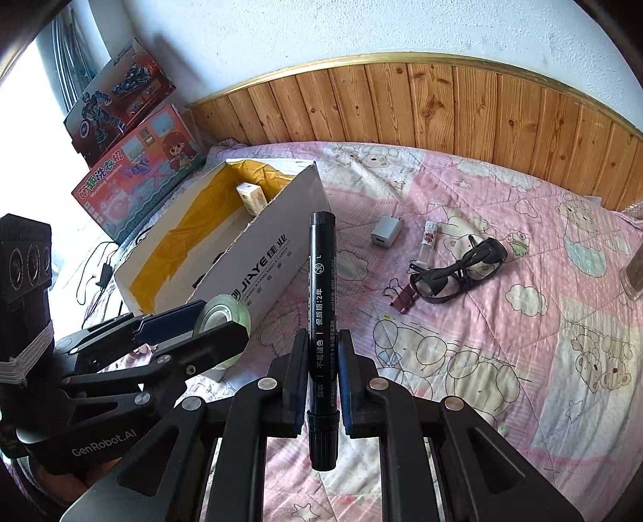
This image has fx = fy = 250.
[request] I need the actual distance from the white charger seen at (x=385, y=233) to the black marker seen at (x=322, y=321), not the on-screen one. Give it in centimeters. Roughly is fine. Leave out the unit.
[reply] 26
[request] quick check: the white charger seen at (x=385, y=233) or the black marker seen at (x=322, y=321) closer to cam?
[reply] black marker
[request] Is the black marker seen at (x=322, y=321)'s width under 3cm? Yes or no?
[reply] yes
